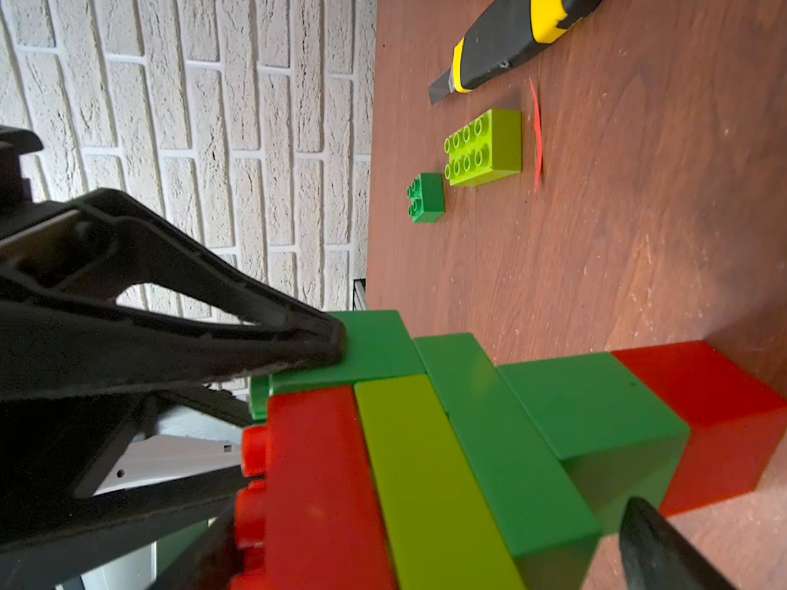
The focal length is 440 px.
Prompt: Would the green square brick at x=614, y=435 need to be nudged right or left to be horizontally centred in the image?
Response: left

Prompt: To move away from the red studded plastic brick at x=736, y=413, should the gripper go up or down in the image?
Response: down

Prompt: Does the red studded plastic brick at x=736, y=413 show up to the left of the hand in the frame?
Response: nope

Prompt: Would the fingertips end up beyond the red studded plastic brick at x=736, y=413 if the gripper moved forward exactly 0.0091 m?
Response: nope

